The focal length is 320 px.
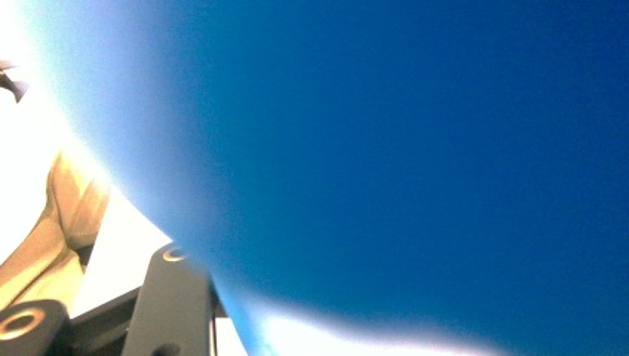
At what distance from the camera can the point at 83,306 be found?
159 millimetres

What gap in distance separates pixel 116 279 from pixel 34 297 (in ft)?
0.59

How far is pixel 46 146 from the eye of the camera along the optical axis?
0.32 m

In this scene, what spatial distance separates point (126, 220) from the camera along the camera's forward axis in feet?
0.63

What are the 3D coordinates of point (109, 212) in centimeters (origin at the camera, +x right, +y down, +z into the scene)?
(-12.5, 2.2, 19.5)

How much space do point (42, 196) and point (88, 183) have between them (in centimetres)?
4.1

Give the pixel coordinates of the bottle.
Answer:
(414,149)

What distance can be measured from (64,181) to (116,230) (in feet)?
0.68

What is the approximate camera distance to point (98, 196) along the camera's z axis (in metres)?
0.35

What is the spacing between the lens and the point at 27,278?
286 millimetres

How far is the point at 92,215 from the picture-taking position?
352 millimetres

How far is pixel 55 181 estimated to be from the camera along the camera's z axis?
1.086 feet

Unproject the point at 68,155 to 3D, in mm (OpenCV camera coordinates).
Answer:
(-260, -24, 338)

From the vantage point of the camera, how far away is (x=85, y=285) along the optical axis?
0.17 meters
